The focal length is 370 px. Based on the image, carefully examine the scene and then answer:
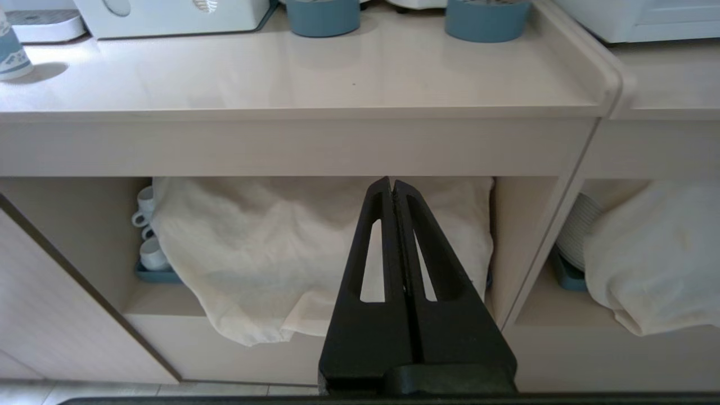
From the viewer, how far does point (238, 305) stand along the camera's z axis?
30.81 inches

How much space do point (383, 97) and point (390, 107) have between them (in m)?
0.025

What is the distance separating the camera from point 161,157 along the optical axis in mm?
478

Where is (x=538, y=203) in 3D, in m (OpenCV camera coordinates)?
(0.263, -0.004, 0.541)

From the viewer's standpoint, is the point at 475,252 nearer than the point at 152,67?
No

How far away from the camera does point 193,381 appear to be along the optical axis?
1.055 m

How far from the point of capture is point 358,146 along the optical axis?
44.7 cm

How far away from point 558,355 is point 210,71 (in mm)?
888

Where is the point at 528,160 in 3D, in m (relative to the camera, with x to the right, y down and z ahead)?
(0.207, -0.056, 0.451)

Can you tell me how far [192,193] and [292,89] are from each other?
0.427 metres

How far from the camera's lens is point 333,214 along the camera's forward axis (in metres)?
0.703

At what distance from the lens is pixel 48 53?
57.8cm

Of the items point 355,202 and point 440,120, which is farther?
point 355,202

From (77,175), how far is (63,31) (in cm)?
27.2

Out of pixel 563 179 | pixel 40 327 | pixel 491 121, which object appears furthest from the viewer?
pixel 40 327

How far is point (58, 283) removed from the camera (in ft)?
2.251

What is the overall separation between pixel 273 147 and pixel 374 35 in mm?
260

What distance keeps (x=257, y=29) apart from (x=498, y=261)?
0.607 m

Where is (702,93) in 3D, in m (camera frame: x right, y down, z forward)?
(0.378, -0.124, 0.406)

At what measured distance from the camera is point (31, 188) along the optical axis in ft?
1.953

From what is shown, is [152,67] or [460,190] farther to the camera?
[460,190]

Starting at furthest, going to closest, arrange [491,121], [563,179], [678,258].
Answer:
[678,258]
[563,179]
[491,121]

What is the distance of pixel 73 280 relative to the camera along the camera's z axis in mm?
679
